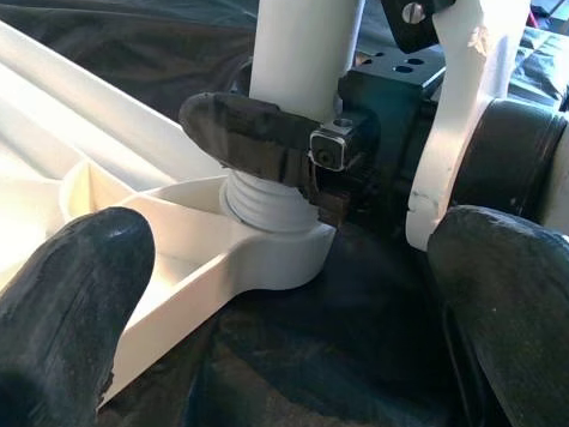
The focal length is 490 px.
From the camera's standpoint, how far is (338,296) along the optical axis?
221mm

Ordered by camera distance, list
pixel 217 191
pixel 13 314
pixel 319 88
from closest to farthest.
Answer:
pixel 13 314
pixel 319 88
pixel 217 191

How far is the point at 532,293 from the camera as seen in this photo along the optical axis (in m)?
0.07

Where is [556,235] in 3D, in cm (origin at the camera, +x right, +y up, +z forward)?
(4.2, -0.3, 7.9)

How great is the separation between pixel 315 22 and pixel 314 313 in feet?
0.39

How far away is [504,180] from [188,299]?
0.365 feet

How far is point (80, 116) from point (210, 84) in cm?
10.5

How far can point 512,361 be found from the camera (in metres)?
0.08

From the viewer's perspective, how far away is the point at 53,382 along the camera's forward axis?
60mm

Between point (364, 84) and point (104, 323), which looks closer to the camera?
point (104, 323)

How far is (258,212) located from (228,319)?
47mm

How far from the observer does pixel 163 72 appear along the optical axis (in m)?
0.36

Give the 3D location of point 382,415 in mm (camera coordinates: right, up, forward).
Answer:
(35, -73, 185)

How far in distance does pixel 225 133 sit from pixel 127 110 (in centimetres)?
10.7

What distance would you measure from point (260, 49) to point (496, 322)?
12.5 centimetres

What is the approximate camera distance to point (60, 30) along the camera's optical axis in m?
0.38

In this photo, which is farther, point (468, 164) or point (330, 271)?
point (330, 271)

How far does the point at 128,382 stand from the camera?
0.17 meters

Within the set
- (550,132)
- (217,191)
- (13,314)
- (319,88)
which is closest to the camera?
(13,314)

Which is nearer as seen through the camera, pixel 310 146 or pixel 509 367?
pixel 509 367

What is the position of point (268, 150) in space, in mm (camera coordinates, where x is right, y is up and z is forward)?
(-5, 22, 168)

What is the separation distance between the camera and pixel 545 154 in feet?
0.43

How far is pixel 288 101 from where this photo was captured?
0.570 feet
